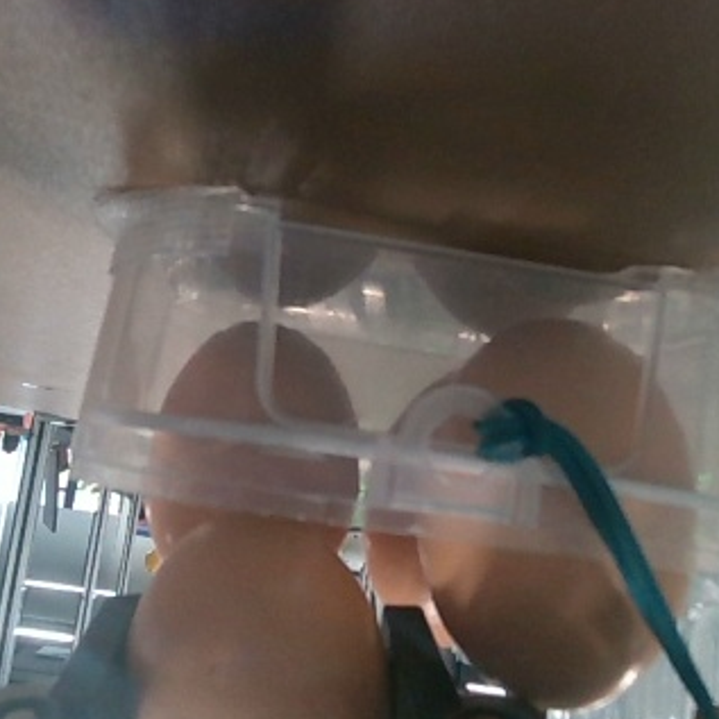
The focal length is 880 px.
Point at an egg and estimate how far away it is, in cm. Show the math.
Location: (257, 654)
Endpoints: (139, 695), (386, 695)
Size in pixels = 386 - 139 = 247 px
Real size: about 3.8 cm
Depth = focal length * real size / size in pixels = 880 * 3.8 / 247 = 13.5 cm
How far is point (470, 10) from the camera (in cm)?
6.4
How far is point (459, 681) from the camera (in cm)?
14.1
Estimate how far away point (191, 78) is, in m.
0.082
